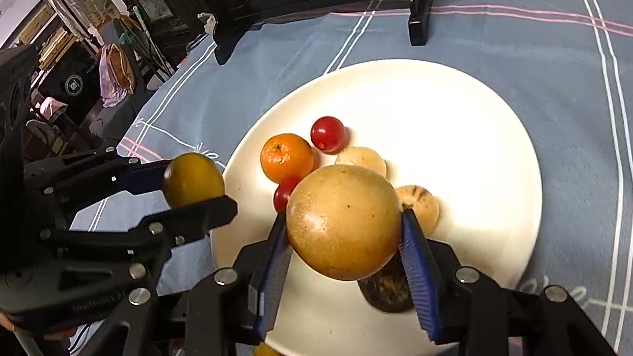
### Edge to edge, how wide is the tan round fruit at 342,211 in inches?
1.6

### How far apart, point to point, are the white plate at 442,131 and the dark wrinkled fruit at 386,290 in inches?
5.3

